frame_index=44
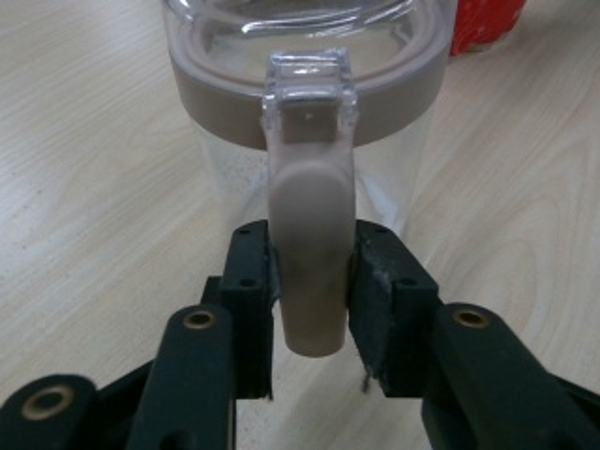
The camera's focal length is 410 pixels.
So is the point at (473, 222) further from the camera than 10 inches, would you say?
no
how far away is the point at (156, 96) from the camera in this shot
Relative to the camera, the point at (156, 96) sits at a depth of 10 inches.
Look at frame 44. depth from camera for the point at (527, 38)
The point at (527, 38) appears at a camera distance of 11 inches.
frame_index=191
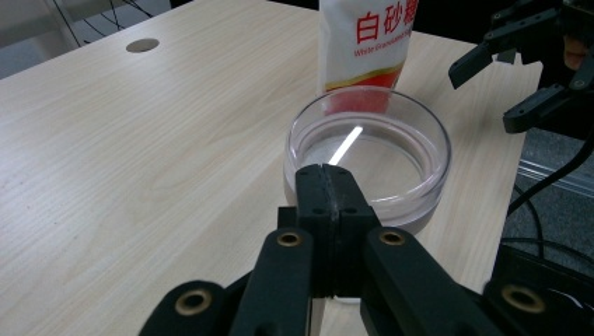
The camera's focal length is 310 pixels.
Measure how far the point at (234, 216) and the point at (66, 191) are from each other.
The distance from the point at (234, 216) to the point at (66, 191) is 6 inches.
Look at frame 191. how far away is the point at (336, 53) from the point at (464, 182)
As the crow flies, the point at (464, 182) to the point at (336, 53) is 6 inches.
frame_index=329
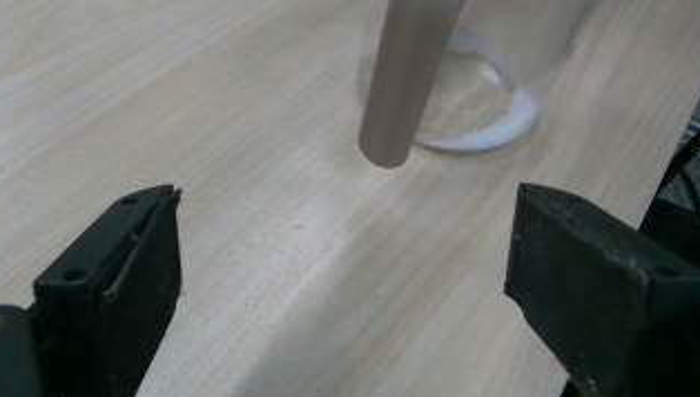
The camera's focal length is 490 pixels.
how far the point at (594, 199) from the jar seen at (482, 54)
A string stretched from the point at (594, 199) to the jar seen at (482, 54) would measure 3 inches.
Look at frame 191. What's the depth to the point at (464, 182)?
Looking through the camera, the point at (464, 182) is about 10 inches away.
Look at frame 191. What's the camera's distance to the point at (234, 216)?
In camera coordinates, the point at (234, 216) has a depth of 10 inches.
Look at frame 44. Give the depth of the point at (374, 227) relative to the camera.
The point at (374, 227) lies at roughly 4 inches from the camera.
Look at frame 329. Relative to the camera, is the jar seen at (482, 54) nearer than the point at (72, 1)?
yes
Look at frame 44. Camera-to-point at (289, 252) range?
The distance from the camera to the point at (289, 252) comes out to 3 inches.
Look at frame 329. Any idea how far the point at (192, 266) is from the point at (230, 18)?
A straight line from the point at (192, 266) to the point at (230, 18) would be 5 inches long.
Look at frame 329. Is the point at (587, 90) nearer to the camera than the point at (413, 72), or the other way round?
The point at (413, 72) and the point at (587, 90) differ in depth, and the closer of them is the point at (413, 72).
